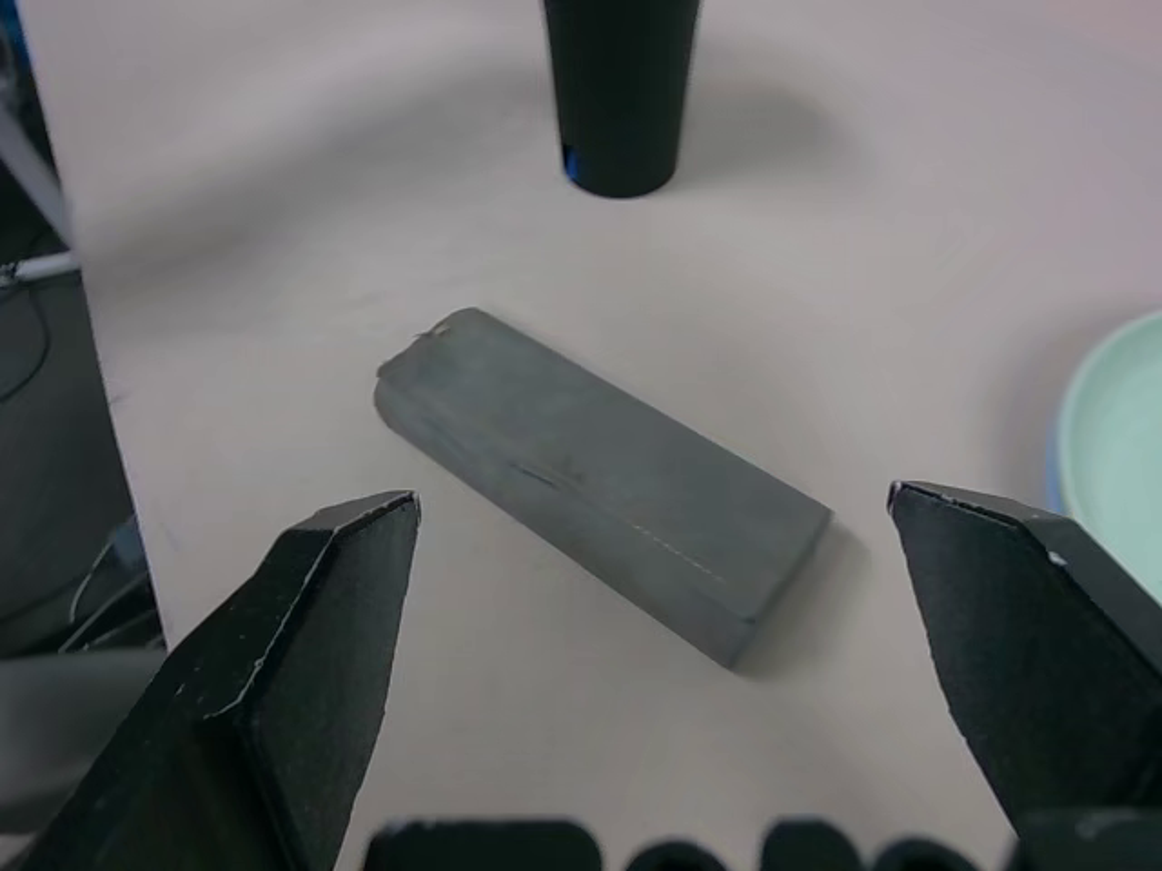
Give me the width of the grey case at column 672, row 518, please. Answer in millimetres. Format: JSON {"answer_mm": 55}
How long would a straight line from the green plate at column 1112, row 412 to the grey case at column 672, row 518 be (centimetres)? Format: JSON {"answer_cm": 17.0}
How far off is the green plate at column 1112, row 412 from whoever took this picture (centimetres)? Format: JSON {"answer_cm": 25.2}
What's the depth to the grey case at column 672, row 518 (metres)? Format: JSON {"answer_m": 0.216}
